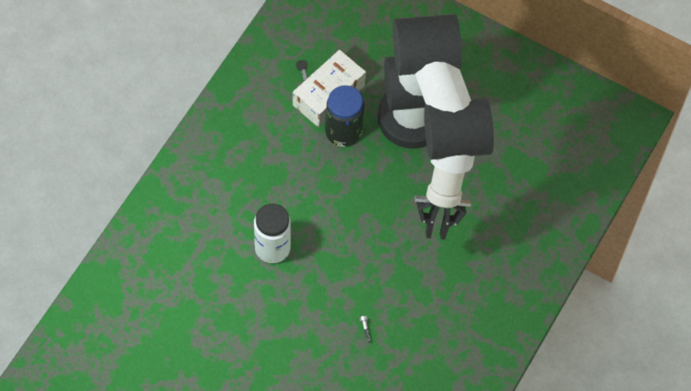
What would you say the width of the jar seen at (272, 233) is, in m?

A gripper closing on the jar seen at (272, 233) needs an opening of about 0.07 m.

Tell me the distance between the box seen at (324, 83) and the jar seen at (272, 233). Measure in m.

A string stretched from the box seen at (324, 83) to the jar seen at (272, 233) would measure 0.38 m.

